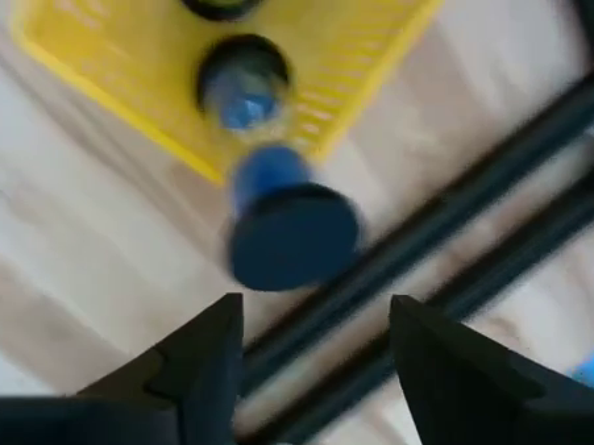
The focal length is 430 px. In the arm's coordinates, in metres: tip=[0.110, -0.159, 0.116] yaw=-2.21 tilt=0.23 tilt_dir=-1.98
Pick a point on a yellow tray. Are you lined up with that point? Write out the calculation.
Yellow tray: pixel (125, 46)
Going straight down, the gripper lands at: (289, 269)
Gap right in the image ≈ -0.053 m
Gap up in the image ≈ 0.075 m
Image right, in the arm's axes = (cos(yaw), sin(yaw)) = (cos(-2.21), sin(-2.21)) = (-0.597, -0.803)
Image up, in the arm's axes = (-sin(yaw), cos(yaw)) = (0.803, -0.597)
Move = gap right × image right + gap up × image up = -0.053 × (-0.597, -0.803) + 0.075 × (0.803, -0.597) = (0.092, -0.002) m
Target = tip + move = (0.110, -0.159) + (0.092, -0.002) = (0.202, -0.161) m
Distance to move = √(0.092² + (-0.002)²) = 0.092 m
Lined up (within 0.02 m)? 0.092 ≥ 0.02, so no
